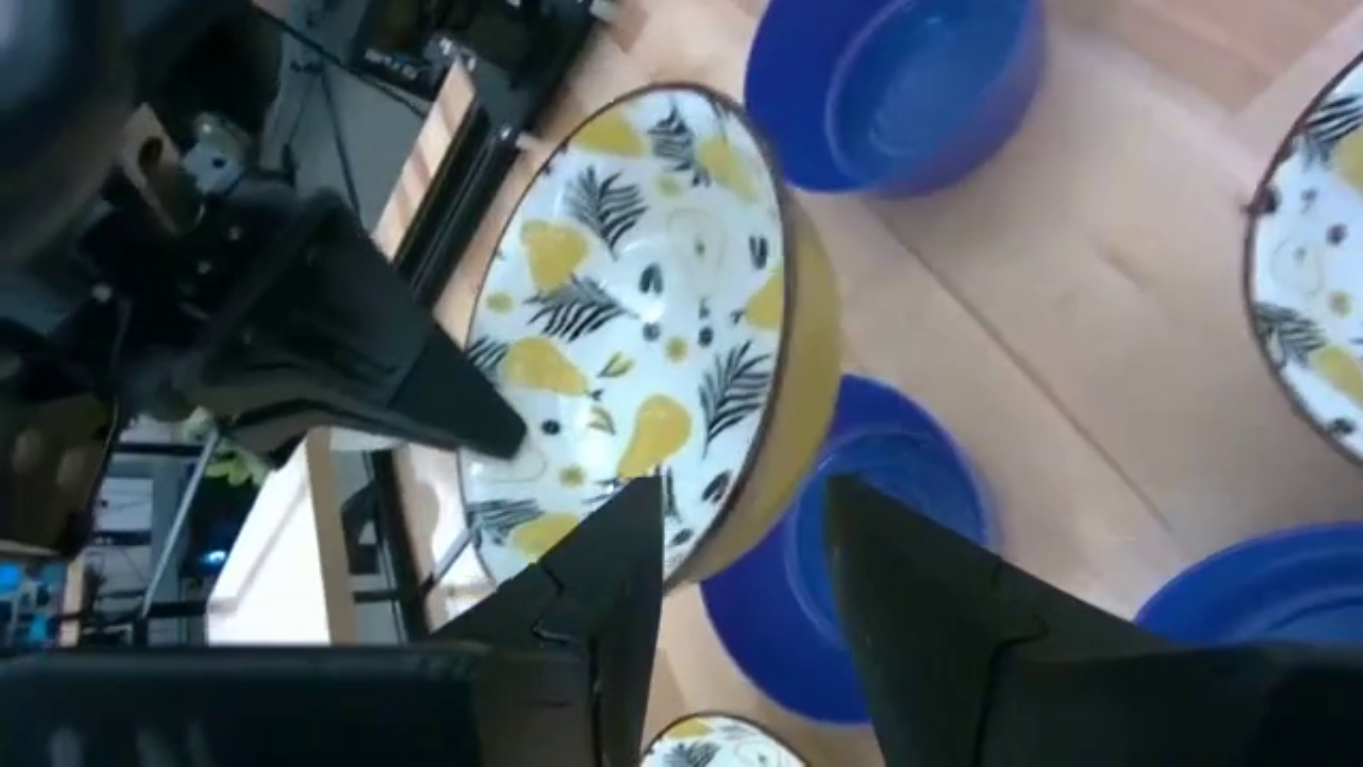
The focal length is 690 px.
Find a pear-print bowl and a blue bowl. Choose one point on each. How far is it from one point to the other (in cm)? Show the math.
Pear-print bowl: at (650, 344), depth ≈ 17.7 cm
Blue bowl: at (891, 82), depth ≈ 29.7 cm
Difference in the image plane ≈ 15.6 cm
Depth difference = 29.7 − 17.7 = 12.0 cm
Total distance = √(difference in the image plane² + depth difference²) = √(15.6² + 12.0²) = 19.7 cm
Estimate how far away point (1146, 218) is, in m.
0.220
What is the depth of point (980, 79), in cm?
26.8
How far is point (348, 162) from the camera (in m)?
3.466
